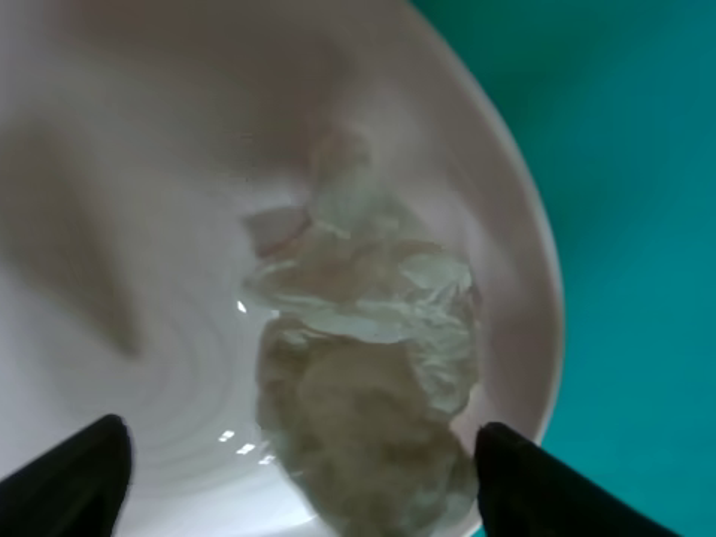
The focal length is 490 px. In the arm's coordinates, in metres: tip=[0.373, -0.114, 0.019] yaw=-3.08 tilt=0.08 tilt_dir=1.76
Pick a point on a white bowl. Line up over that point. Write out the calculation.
White bowl: at (66, 136)
Spot straight below the gripper: (299, 440)
Offset right in the picture ≈ -0.041 m
Offset up in the picture ≈ 0.055 m
Picture right, in the arm's axes = (cos(yaw), sin(yaw)) = (cos(-3.08), sin(-3.08)) = (-0.998, -0.062)
Picture up, in the arm's axes = (-sin(yaw), cos(yaw)) = (0.062, -0.998)
Move = offset right × picture right + offset up × picture up = -0.041 × (-0.998, -0.062) + 0.055 × (0.062, -0.998) = (0.044, -0.052) m
Target = tip + move = (0.373, -0.114) + (0.044, -0.052) = (0.417, -0.166) m
Length of the move = √(0.044² + (-0.052)²) = 0.068 m
Lined up to begin with (within 0.02 m)? 0.068 ≥ 0.02, so no
